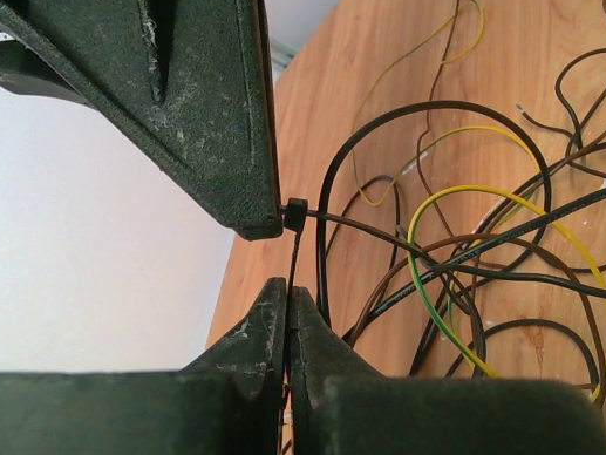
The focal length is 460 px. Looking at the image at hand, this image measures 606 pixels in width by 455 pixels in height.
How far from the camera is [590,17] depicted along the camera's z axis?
0.230 metres

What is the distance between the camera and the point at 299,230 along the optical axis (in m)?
0.120

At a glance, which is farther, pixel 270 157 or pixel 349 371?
pixel 270 157

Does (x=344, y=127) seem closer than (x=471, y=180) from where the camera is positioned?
No

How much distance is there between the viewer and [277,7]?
76.8cm

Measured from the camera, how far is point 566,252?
0.194m

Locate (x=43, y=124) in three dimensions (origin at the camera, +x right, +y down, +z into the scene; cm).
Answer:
(-36.7, -14.6, 63.5)

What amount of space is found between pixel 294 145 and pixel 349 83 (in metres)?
0.124

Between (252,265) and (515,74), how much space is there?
38.1 cm

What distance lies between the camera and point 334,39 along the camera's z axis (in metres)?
0.601

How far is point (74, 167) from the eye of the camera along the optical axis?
25.08 inches

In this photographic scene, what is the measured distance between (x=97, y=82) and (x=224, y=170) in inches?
1.40

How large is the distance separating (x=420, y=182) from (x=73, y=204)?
50.4 centimetres

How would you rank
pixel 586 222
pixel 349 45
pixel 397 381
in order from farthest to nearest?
pixel 349 45
pixel 586 222
pixel 397 381

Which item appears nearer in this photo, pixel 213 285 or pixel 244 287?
pixel 244 287

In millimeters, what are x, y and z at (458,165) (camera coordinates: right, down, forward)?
(94, -37, 280)

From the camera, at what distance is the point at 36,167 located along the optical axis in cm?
61.3

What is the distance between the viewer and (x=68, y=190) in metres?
0.623

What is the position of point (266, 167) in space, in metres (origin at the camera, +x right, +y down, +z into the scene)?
(-0.008, -0.013, 0.100)

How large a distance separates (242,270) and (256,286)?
77mm

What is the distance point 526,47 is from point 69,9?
0.247 meters

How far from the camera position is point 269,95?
0.366 feet

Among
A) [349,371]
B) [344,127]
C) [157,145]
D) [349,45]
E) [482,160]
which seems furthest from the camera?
[349,45]
